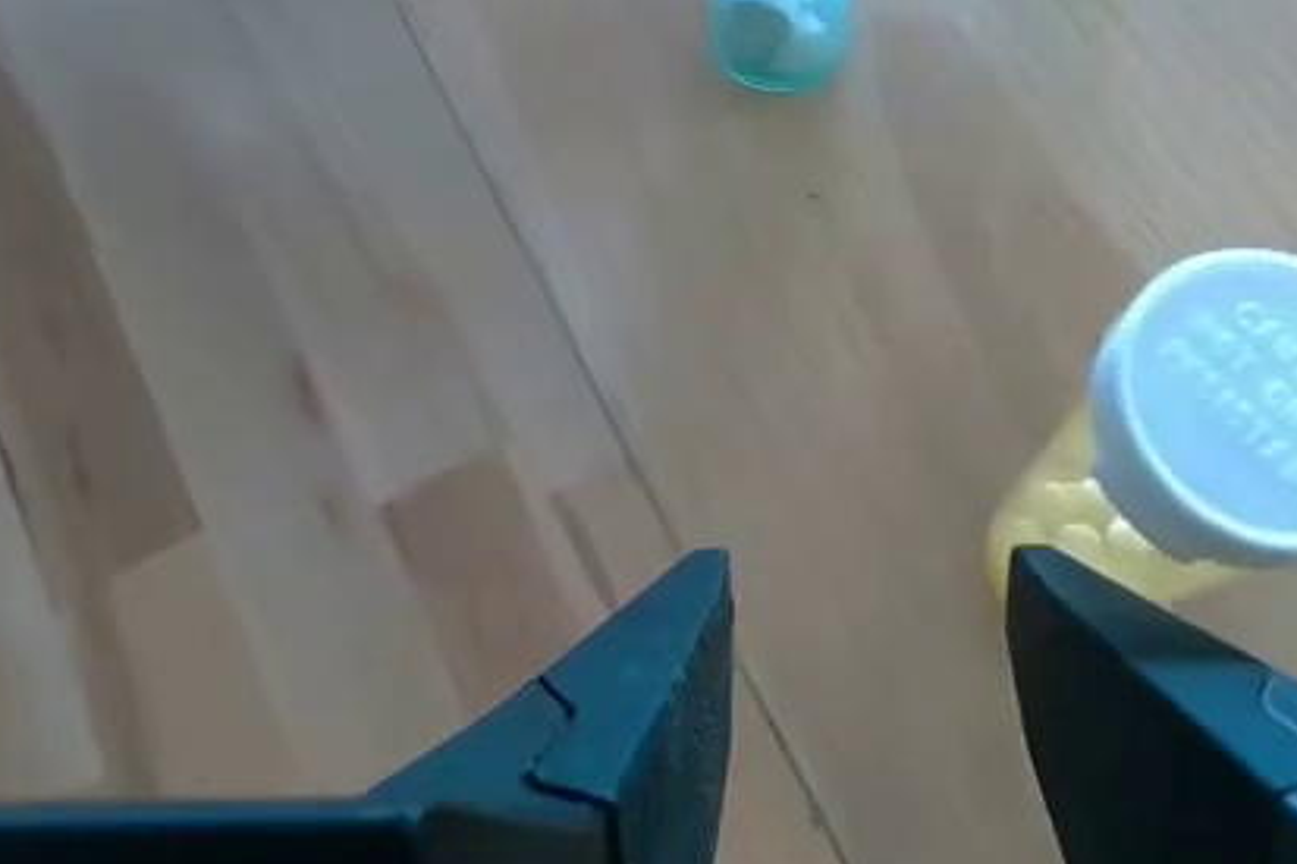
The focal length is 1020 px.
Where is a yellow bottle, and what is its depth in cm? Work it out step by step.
Position in the image: (1242, 457)
Edges: (1152, 285), (1237, 572)
Apparent size = sqrt((1237 - 1152)^2 + (572 - 285)^2) = 299 px
Real size ≈ 2.4 cm
Depth = focal length * real size / apparent size = 1020 * 2.4 / 299 = 8.2 cm
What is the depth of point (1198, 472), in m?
0.08
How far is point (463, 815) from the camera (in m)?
0.04
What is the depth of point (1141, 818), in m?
0.08
